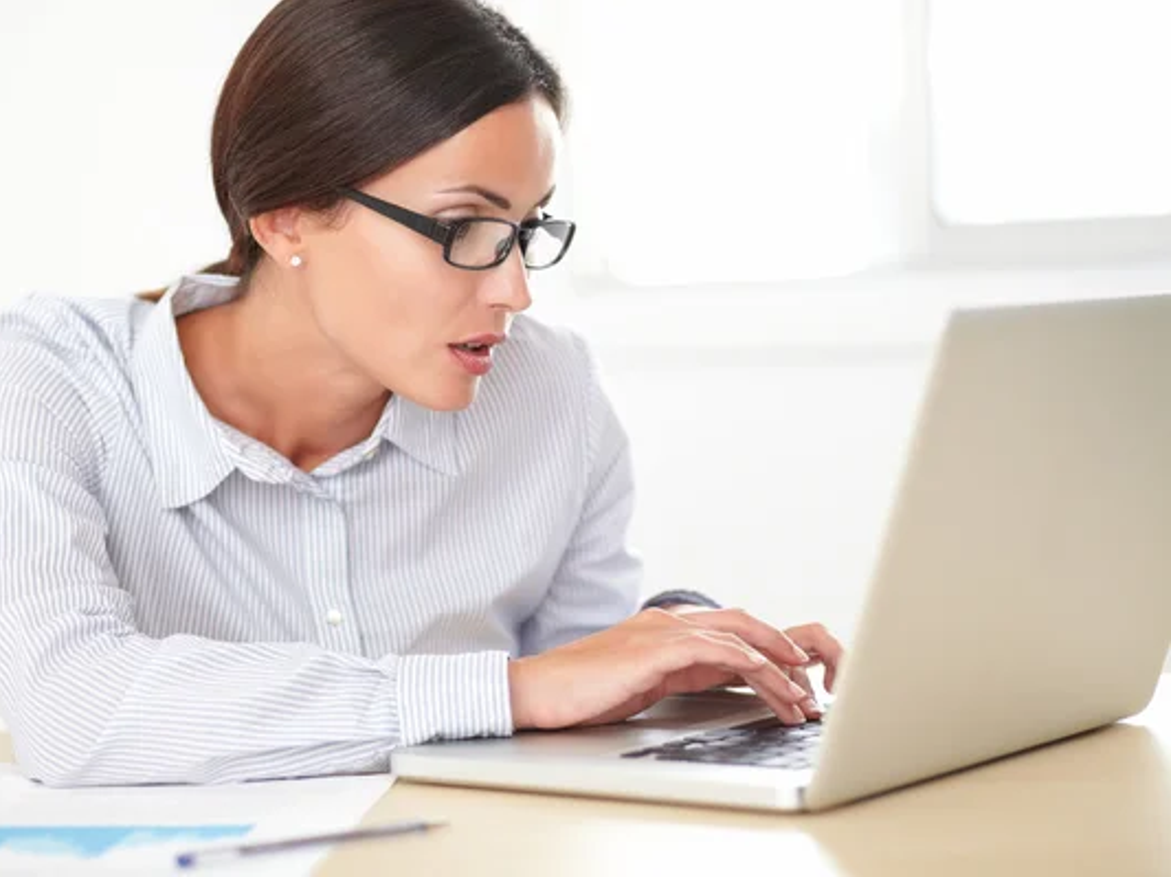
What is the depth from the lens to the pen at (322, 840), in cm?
146.5
